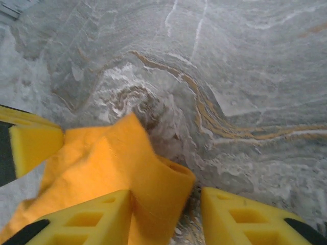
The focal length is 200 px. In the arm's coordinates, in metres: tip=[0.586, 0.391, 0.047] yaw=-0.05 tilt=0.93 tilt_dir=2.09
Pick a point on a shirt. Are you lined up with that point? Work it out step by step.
Shirt: at (118, 169)
Going straight down, the gripper lands at: (166, 198)
Gap right in the picture ≈ -0.022 m
Gap up in the picture ≈ 0.014 m
Picture right, in the arm's axes = (cos(yaw), sin(yaw)) = (cos(-0.05), sin(-0.05)) = (0.999, -0.050)
Picture up, in the arm's axes = (-sin(yaw), cos(yaw)) = (0.050, 0.999)
Move = gap right · picture right + gap up · picture up = -0.022 · (0.999, -0.050) + 0.014 · (0.050, 0.999) = (-0.021, 0.015) m
Target = tip + move = (0.586, 0.391) + (-0.021, 0.015) = (0.565, 0.406) m
Distance to move = √((-0.021)² + 0.015²) = 0.026 m
Lined up (within 0.02 m)? 0.026 ≥ 0.02, so no
